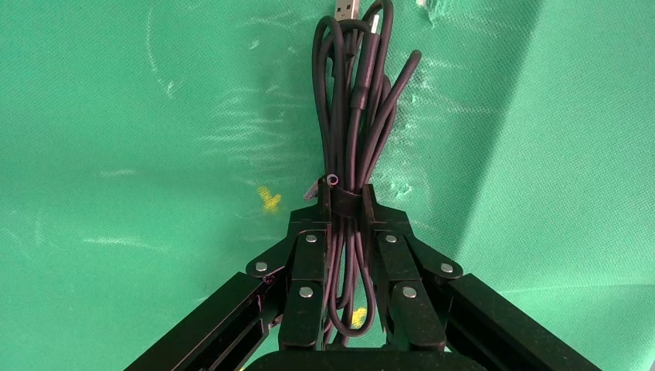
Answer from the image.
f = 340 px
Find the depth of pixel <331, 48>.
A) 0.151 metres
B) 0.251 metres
A) 0.151 metres
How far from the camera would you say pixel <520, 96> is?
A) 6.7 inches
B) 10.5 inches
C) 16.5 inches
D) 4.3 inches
A) 6.7 inches
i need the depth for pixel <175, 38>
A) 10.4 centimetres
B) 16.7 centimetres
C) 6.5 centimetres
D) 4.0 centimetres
B) 16.7 centimetres
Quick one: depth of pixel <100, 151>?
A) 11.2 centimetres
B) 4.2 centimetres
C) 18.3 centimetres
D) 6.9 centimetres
C) 18.3 centimetres
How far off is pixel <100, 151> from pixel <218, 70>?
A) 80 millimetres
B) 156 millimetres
A) 80 millimetres
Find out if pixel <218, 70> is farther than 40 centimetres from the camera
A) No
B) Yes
A) No
